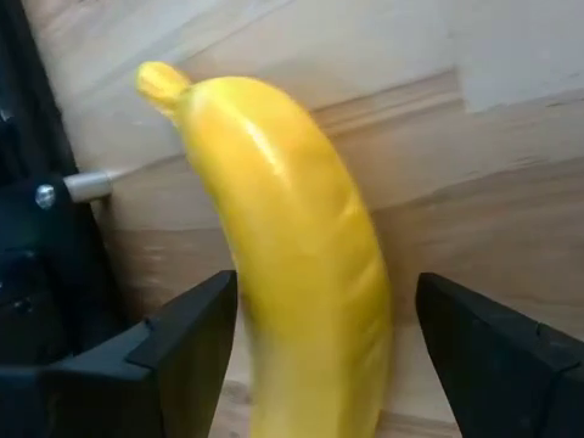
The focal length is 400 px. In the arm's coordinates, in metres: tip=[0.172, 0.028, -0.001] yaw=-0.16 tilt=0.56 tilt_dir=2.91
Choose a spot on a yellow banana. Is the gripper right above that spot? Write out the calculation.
Yellow banana: at (265, 162)
Spot straight below the gripper: (336, 291)
Offset right in the image ≈ -0.011 m
Offset up in the image ≈ 0.037 m
Image right, in the arm's axes = (cos(yaw), sin(yaw)) = (cos(-0.16), sin(-0.16)) = (0.987, -0.159)
Image up, in the arm's axes = (-sin(yaw), cos(yaw)) = (0.159, 0.987)
Move = offset right * image right + offset up * image up = -0.011 * (0.987, -0.159) + 0.037 * (0.159, 0.987) = (-0.005, 0.038) m
Target = tip + move = (0.172, 0.028) + (-0.005, 0.038) = (0.167, 0.066) m
Length of the move = sqrt((-0.005)^2 + 0.038^2) = 0.038 m
Lined up (within 0.02 m)? 0.038 >= 0.02, so no
